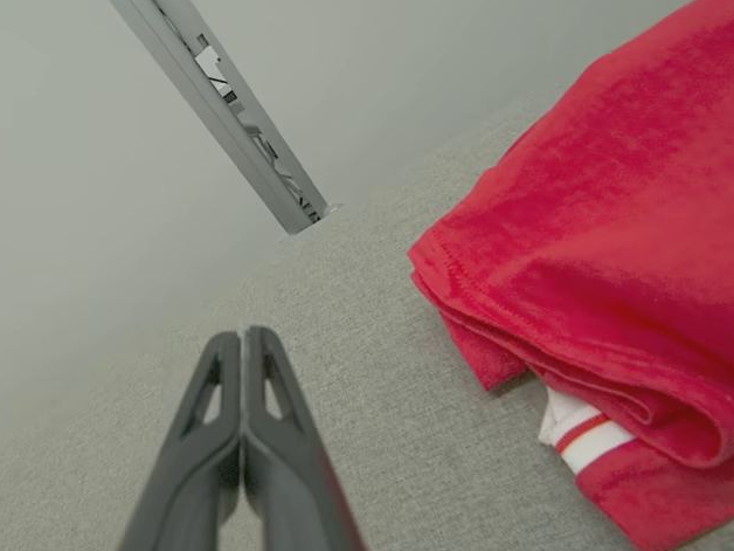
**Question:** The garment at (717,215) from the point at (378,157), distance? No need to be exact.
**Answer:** I'd say 57 cm.

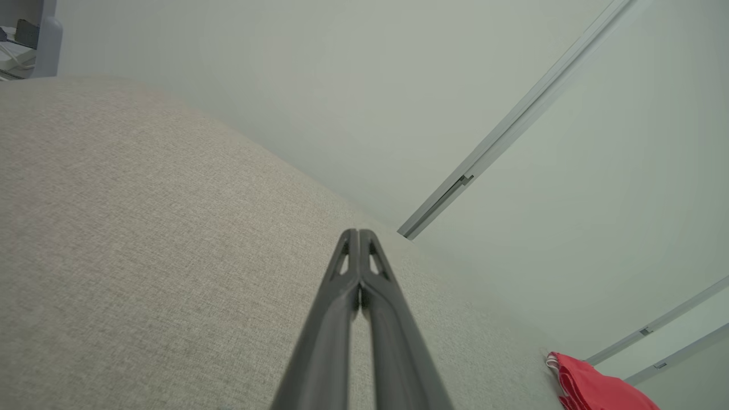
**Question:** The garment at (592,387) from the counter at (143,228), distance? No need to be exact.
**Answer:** I'd say 60 cm.

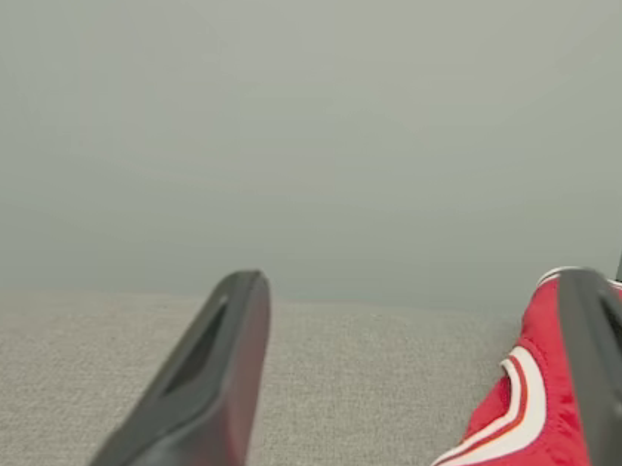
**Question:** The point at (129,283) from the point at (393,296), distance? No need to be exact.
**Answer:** I'd say 27 cm.

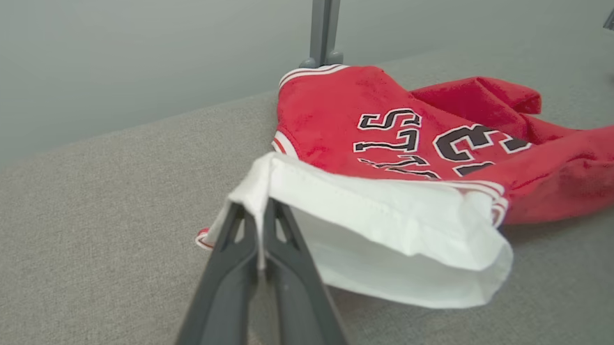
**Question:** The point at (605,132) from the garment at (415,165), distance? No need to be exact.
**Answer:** I'd say 14 cm.

